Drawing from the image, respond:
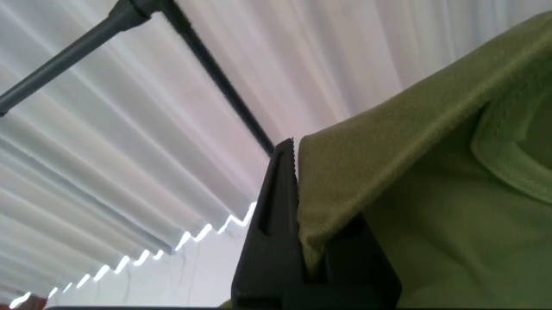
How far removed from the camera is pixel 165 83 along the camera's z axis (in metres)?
1.059

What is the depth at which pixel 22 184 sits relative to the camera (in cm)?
132.5

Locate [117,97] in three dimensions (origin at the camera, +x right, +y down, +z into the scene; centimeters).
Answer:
(-61.2, -23.0, 108.2)

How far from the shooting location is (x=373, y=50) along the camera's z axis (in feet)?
3.401

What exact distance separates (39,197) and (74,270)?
71.7 cm

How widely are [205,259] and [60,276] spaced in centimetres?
115.0

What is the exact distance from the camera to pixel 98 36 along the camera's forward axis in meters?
0.368

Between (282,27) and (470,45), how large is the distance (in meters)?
0.701

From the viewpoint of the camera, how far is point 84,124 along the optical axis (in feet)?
3.750

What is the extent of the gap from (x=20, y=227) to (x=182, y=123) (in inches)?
46.84

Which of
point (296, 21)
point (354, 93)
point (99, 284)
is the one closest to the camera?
point (296, 21)

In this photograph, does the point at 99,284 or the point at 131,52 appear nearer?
the point at 131,52

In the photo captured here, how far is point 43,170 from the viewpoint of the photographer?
4.200 ft

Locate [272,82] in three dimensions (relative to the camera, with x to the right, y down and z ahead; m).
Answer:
(-0.011, -0.296, 1.113)

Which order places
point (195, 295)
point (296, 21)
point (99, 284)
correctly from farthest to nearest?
point (99, 284)
point (195, 295)
point (296, 21)

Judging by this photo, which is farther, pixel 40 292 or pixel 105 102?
pixel 40 292

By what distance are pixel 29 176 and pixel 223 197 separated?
90.8 cm

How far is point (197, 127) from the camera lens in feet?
3.957

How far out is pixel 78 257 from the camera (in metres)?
1.733

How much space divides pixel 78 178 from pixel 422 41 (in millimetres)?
1599

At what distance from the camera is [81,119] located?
112.8 centimetres

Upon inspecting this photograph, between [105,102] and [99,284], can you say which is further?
[99,284]

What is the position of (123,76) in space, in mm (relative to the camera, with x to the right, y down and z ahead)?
(-564, -301, 1037)
